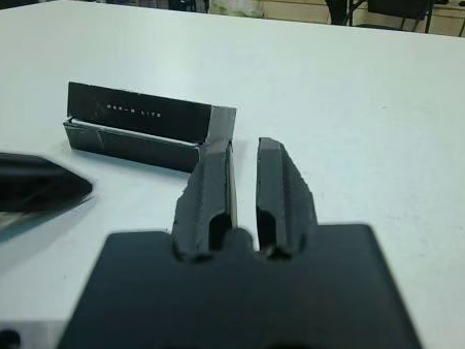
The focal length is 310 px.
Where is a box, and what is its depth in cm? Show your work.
Location: (147, 129)
Edge pixels: (142, 162), (153, 96)
Size in pixels = sqrt((153 - 142)**2 + (162 - 96)**2) = 67 px
Actual size ~ 4.8 cm
Distance from the camera = focal length * actual size / size in pixels = 310 * 4.8 / 67 = 22.2 cm
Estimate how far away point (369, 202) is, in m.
0.197
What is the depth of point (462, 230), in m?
0.182
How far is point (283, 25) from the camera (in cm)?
64.1
